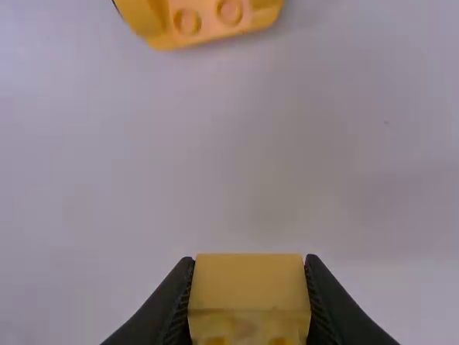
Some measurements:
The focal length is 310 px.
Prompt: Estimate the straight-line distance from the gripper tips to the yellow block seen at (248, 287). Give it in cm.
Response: 1.4cm

